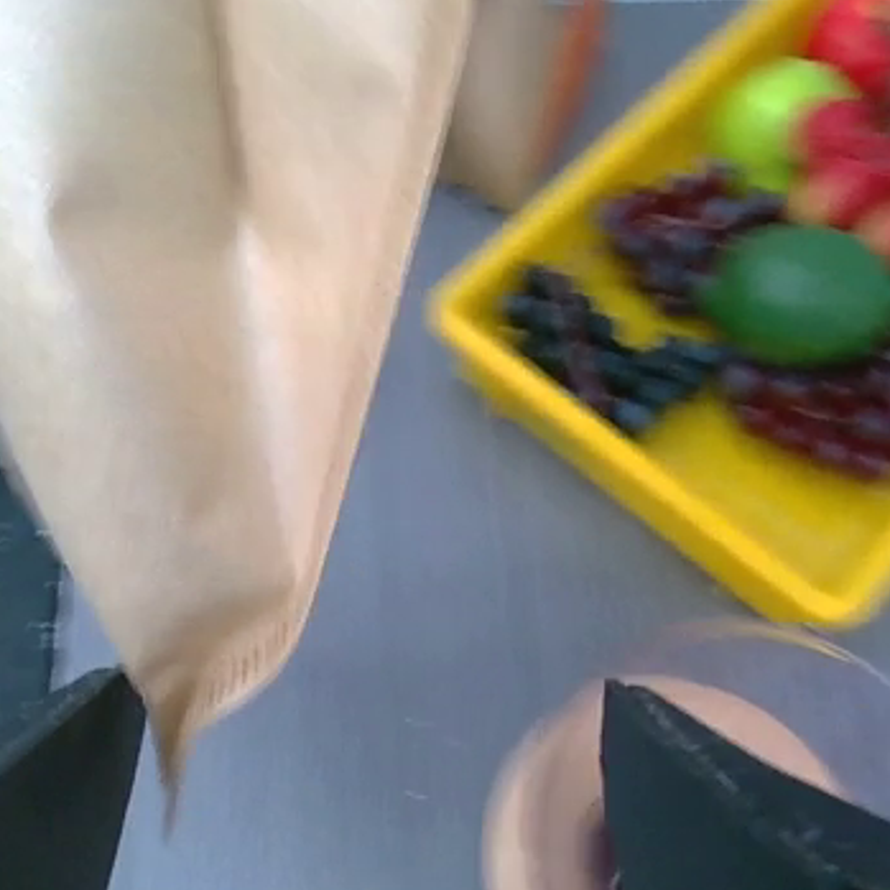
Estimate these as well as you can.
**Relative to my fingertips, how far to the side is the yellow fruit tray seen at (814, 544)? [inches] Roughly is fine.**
It comes to 9 in to the right.

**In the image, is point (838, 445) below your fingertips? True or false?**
False.

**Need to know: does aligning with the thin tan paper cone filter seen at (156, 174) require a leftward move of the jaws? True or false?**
True

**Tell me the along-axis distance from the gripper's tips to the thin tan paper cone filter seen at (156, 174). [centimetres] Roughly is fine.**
It's 2 cm.

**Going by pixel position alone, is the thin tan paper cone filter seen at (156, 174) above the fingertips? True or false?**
True.

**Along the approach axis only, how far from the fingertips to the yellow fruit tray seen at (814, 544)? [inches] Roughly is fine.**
Approximately 10 in.

